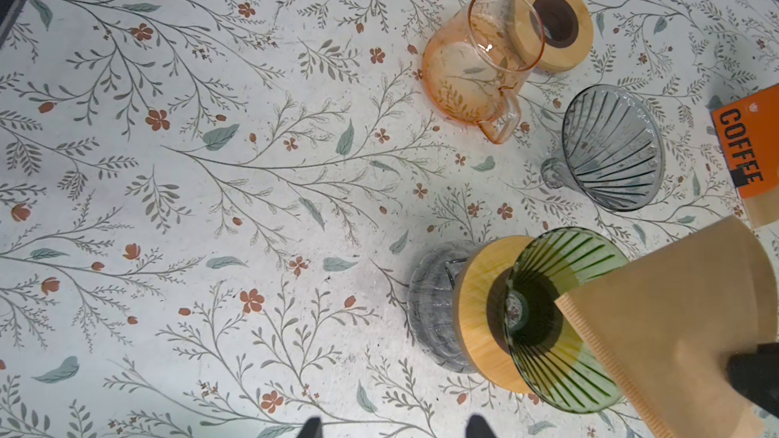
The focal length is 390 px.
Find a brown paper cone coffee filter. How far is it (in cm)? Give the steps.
Location: (680, 311)
Opposite edges: (622, 389), (776, 290)
Apparent span = sqrt((776 - 622)**2 + (389 - 290)**2) = 183 px
Real span ~ 7.4 cm
Depth = focal length * real span / apparent span = 390 * 7.4 / 183 = 15.8 cm
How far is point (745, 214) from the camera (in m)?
0.487
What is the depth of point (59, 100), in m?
0.312
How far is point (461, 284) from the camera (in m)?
0.258
